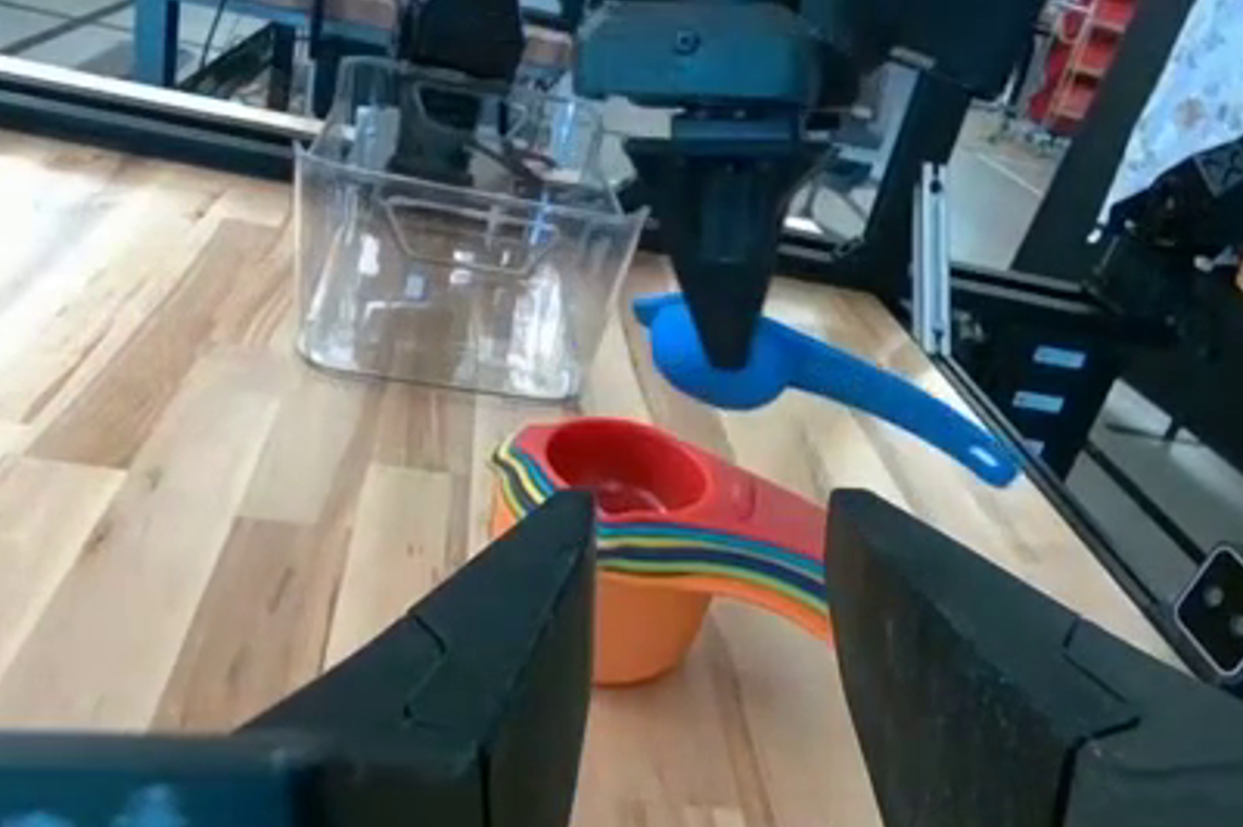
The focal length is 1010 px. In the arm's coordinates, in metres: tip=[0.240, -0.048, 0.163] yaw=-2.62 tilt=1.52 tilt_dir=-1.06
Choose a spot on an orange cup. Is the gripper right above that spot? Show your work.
Orange cup: at (635, 632)
Spot straight below the gripper: below the picture
Gap right in the picture ≈ 0.022 m
Gap up in the picture ≈ 0.183 m
Picture right, in the arm's axes = (cos(yaw), sin(yaw)) = (cos(-2.62), sin(-2.62)) = (-0.867, -0.498)
Picture up, in the arm's axes = (-sin(yaw), cos(yaw)) = (0.498, -0.867)
Move = gap right * picture right + gap up * picture up = 0.022 * (-0.867, -0.498) + 0.183 * (0.498, -0.867) = (0.072, -0.170) m
New position = tip + move = (0.240, -0.048) + (0.072, -0.170) = (0.312, -0.218) m
Length of the move = sqrt(0.072^2 + (-0.170)^2) = 0.185 m
Lined up (within 0.02 m)? 0.185 >= 0.02, so no
